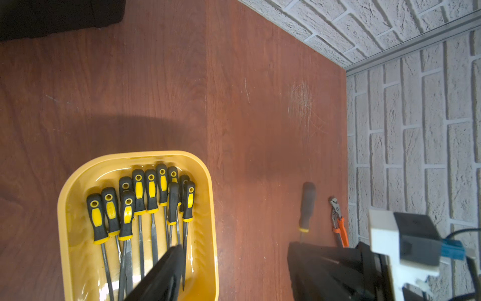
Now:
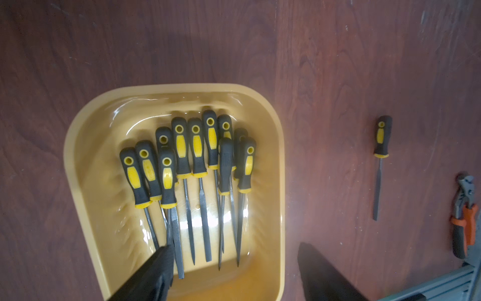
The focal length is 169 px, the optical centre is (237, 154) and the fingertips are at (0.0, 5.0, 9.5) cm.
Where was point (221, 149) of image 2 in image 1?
[170, 190]
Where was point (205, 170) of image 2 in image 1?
[157, 207]
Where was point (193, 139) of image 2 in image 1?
[148, 184]
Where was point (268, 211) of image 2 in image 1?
[206, 235]
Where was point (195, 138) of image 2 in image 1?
[150, 184]
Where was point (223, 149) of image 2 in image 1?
[172, 190]
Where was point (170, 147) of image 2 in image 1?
[131, 191]
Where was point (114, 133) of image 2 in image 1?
[83, 183]
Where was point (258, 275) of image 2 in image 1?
[200, 293]
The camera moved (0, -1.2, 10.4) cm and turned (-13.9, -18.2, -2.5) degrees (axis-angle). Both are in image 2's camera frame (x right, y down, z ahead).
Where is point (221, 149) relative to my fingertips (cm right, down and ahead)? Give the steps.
Same point in image 1: (170, 190)
Lens distortion: small
Without the rotation = (170, 190) rotated by (13.9, 18.2, 2.5) degrees = (227, 146)
Shift in x = 227 - 221 = 6 px, too small to triangulate
Depth ≈ 17.9 cm
Right of the camera = (x - centre x) · depth / focal length = (221 - 237) · 17.9 / 169 = -1.7 cm
Down from the camera = (y - centre y) · depth / focal length = (149 - 154) · 17.9 / 169 = -0.5 cm
Offset = (right, down, depth) - fingertips = (-1.7, -0.5, 17.9) - (0.0, 5.0, 9.5) = (-1.7, -5.5, 8.4) cm
Between the fingers? no
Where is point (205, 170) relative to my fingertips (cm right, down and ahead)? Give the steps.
Same point in image 1: (157, 207)
Lens distortion: small, but non-square pixels can throw off triangulation
Depth ≈ 19.5 cm
Right of the camera = (x - centre x) · depth / focal length = (205 - 237) · 19.5 / 169 = -3.7 cm
Down from the camera = (y - centre y) · depth / focal length = (170 - 154) · 19.5 / 169 = 1.8 cm
Offset = (right, down, depth) - fingertips = (-3.7, 1.8, 19.5) - (0.0, 5.0, 9.5) = (-3.7, -3.2, 10.0) cm
Between the fingers? no
